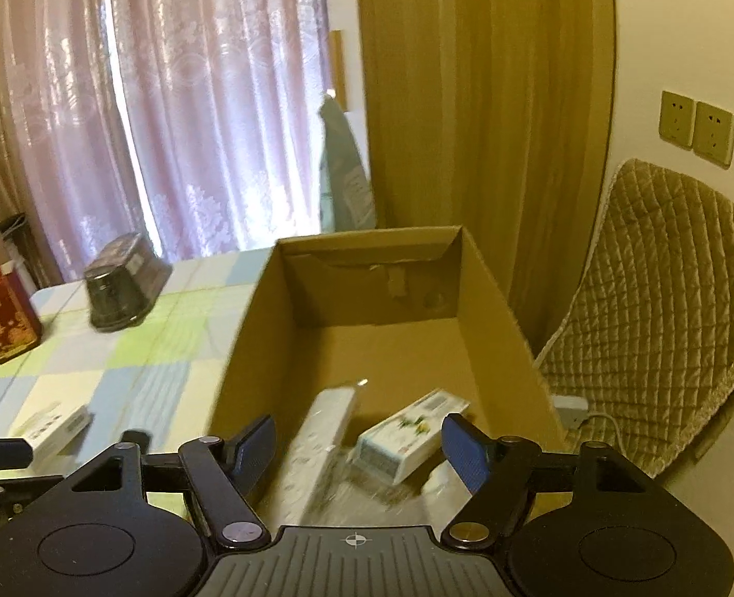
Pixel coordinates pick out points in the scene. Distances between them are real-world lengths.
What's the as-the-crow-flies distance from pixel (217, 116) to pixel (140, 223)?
They're about 21.3 in apart.
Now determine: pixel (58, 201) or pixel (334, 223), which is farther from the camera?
Pixel (58, 201) is deeper.
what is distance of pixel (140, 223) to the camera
Depth: 54.5 in.
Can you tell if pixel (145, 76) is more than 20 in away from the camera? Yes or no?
Yes
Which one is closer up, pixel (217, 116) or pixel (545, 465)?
pixel (545, 465)
